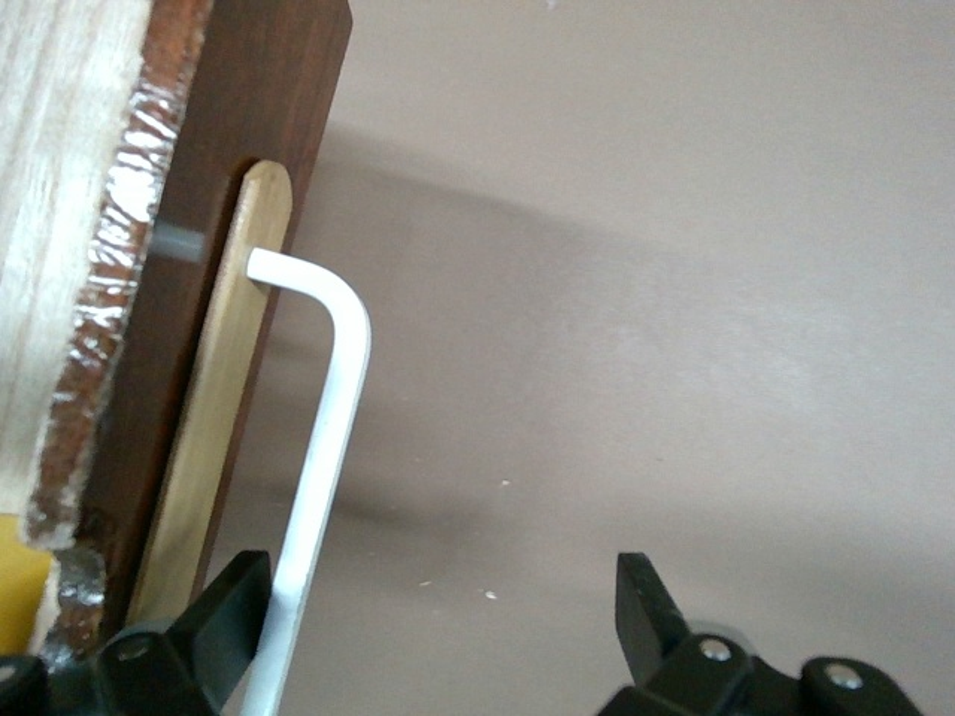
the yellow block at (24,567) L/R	Left.
